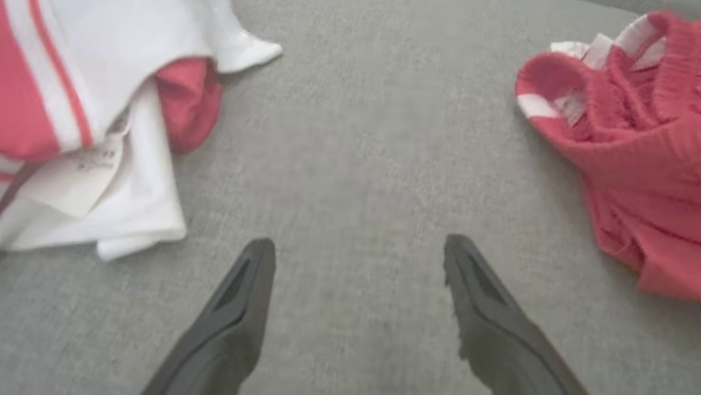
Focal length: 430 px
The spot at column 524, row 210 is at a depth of 0.173 meters.
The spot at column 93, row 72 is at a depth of 0.163 meters.
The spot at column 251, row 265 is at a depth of 0.093 meters.
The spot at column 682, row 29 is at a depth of 0.186 meters.
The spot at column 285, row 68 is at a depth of 0.217 meters.
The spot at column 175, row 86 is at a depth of 0.166 meters.
